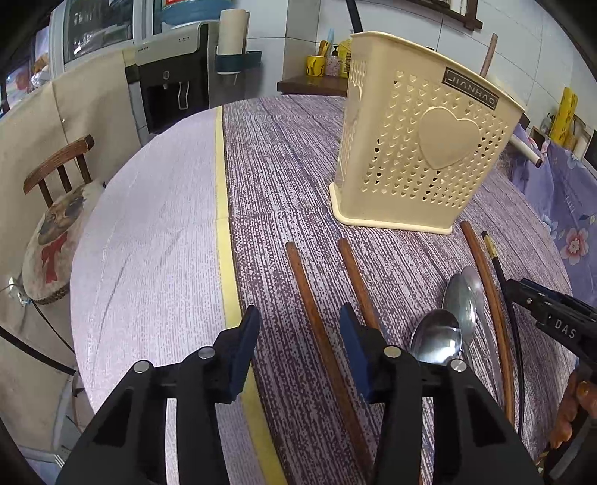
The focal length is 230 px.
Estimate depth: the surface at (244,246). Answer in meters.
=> Around 0.170 m.
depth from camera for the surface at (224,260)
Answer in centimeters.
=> Close to 16.0 cm.
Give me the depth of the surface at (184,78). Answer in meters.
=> Estimated at 0.498 m.
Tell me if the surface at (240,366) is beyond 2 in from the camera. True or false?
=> true
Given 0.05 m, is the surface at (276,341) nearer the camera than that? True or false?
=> false
